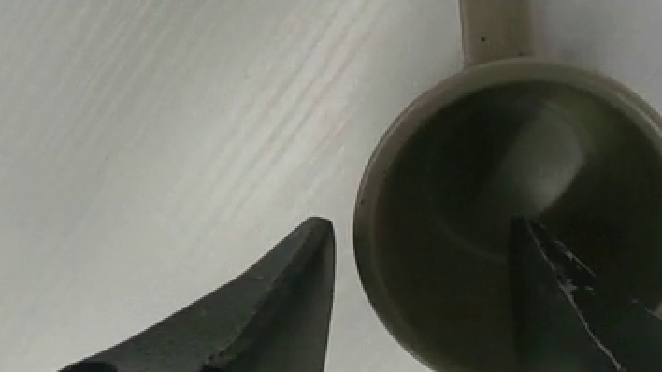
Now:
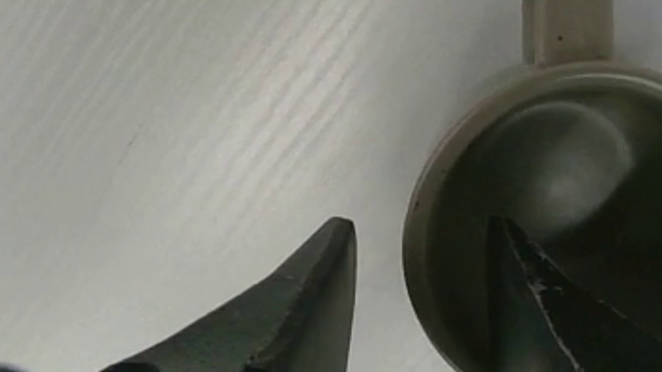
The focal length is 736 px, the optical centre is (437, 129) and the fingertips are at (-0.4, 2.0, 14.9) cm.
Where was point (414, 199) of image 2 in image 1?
[360, 196]
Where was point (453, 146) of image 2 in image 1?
[389, 147]
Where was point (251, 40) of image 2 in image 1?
[217, 58]
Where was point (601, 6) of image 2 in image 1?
[520, 9]
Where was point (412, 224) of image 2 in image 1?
[360, 221]
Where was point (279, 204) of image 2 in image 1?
[248, 210]
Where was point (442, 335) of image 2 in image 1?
[404, 331]
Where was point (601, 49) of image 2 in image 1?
[522, 49]
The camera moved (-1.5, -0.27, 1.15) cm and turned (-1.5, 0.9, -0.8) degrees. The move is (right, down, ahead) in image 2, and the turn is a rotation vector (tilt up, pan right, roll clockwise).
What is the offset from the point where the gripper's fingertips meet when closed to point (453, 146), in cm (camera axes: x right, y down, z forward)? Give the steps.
Match in image 1: (389, 147)
Lens distortion: small
Without the rotation = (389, 147) rotated by (1.5, -0.9, 0.8) degrees = (377, 127)
Shift in x = 377 − 453 = -76 px
Pixels from centre = 377 − 437 = -60 px
Depth = (focal length × move right − pixels from centre × move ahead) ÷ shift = (736 × (-1.5) − (-60) × 1.15) ÷ (-76) = (-1104 − (-69)) ÷ (-76) = -1035 ÷ (-76) = 13.6 cm
Right of the camera = (x − centre x) × depth ÷ focal length = (453 − 437) × 13.6 ÷ 736 = 0.3 cm
Down from the camera = (y − centre y) × depth ÷ focal length = (146 − 129) × 13.6 ÷ 736 = 0.3 cm
From the fingertips = (right, down, depth) − fingertips = (0.3, 0.3, 13.6) − (-0.4, 2.0, 14.9) = (0.7, -1.7, -1.3) cm
Is that point where the fingertips would close? no
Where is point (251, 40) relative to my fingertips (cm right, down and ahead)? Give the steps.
Match in image 1: (217, 58)
Lens distortion: small
Without the rotation = (217, 58) rotated by (1.5, -0.9, 0.8) degrees = (205, 35)
Shift in x = 205 − 251 = -46 px
Pixels from centre = 205 − 437 = -232 px
Depth = (focal length × move right − pixels from centre × move ahead) ÷ shift = (736 × (-1.5) − (-232) × 1.15) ÷ (-46) = (-1104 − (-266.8)) ÷ (-46) = -837.2 ÷ (-46) = 18.2 cm
Right of the camera = (x − centre x) × depth ÷ focal length = (251 − 437) × 18.2 ÷ 736 = -4.6 cm
Down from the camera = (y − centre y) × depth ÷ focal length = (40 − 129) × 18.2 ÷ 736 = -2.2 cm
From the fingertips = (right, down, depth) − fingertips = (-4.6, -2.2, 18.2) − (-0.4, 2.0, 14.9) = (-4.2, -4.2, 3.3) cm
Is that point where the fingertips would close? no
